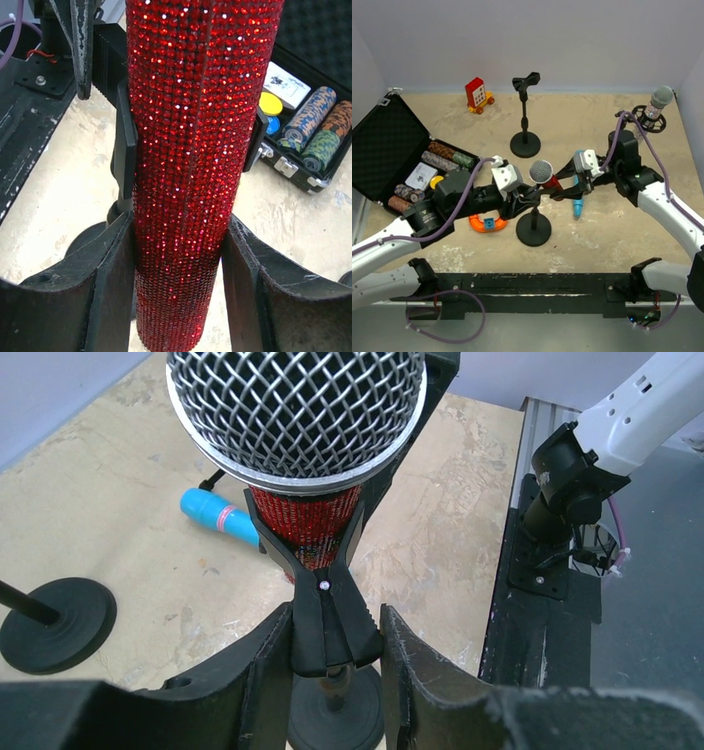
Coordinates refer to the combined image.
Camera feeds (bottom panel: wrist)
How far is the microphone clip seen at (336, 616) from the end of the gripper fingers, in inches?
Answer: 0.8 in, roughly.
